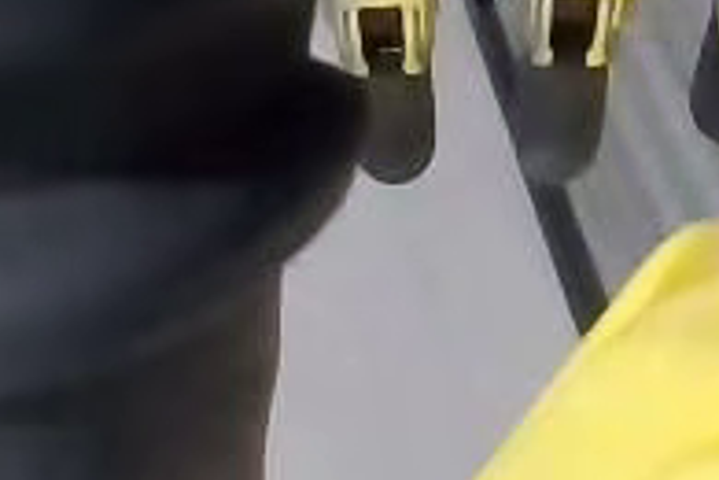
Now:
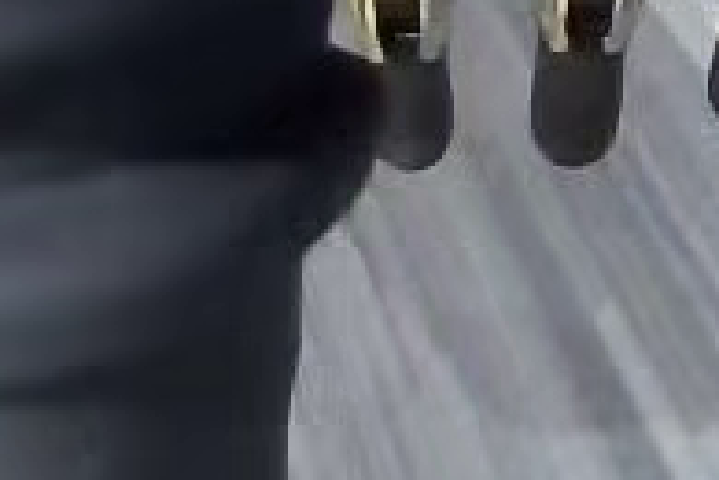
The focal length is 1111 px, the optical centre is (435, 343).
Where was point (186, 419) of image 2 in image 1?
on the gripper
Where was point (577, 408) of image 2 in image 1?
out of view
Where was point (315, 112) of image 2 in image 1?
on the gripper
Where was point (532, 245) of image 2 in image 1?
out of view
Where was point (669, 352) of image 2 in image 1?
out of view
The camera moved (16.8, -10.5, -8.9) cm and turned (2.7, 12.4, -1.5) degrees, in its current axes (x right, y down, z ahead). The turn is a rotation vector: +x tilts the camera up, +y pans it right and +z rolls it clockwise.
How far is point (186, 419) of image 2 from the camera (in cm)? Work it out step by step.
Match in image 1: it moves with the camera, so can't triangulate
Depth by eye ≈ 5.4 cm
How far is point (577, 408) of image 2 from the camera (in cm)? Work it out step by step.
Match in image 1: out of view, so can't triangulate
Depth by eye ≈ 77.3 cm
